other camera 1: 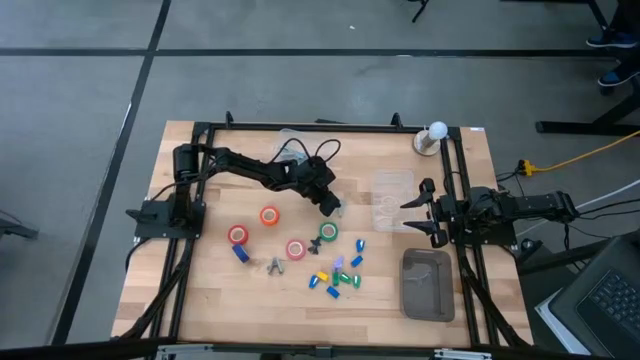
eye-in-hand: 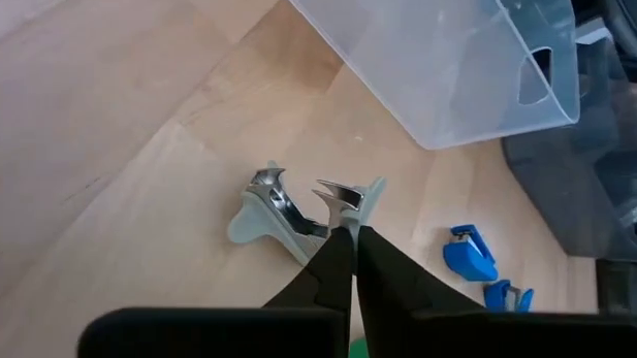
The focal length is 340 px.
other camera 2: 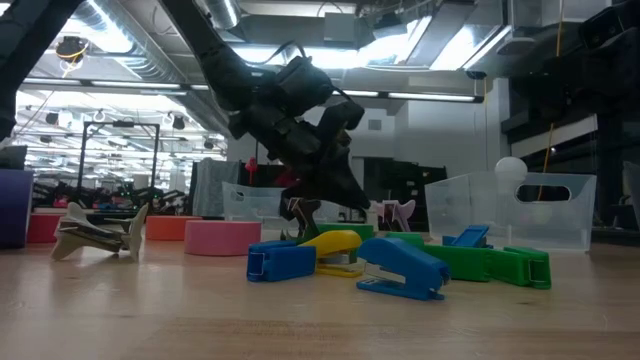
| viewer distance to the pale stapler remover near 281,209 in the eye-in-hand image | 13.1cm |
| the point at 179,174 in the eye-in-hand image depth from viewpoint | 12.2cm |
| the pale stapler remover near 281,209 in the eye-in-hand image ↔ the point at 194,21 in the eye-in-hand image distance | 8.7cm |
